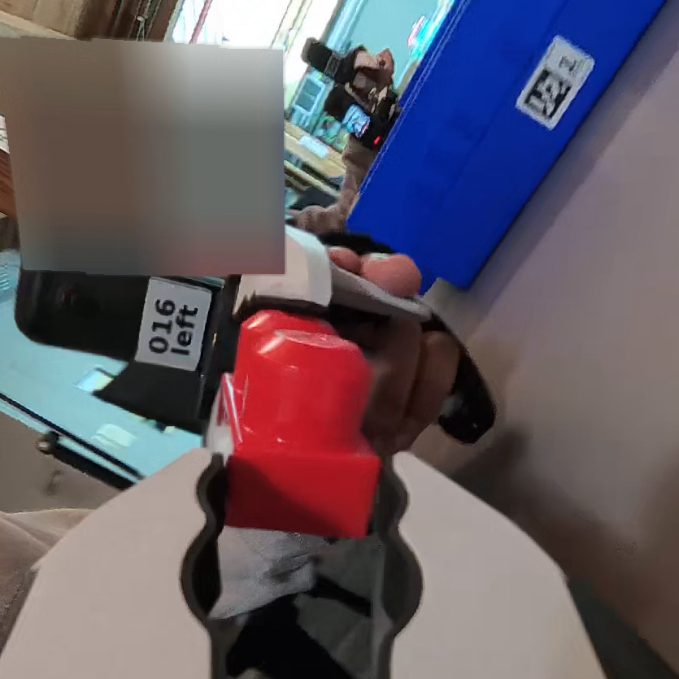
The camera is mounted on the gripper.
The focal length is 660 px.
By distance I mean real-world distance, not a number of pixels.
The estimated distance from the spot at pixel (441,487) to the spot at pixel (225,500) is 4 centimetres.
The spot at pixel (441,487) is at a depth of 11 centimetres.
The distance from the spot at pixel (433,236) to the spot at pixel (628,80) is 14 centimetres.
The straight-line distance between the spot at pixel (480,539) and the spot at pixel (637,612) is 9 centimetres.
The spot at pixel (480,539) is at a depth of 10 centimetres.
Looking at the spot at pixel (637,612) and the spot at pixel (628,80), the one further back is the spot at pixel (628,80).
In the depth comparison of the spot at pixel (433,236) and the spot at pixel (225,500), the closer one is the spot at pixel (225,500).
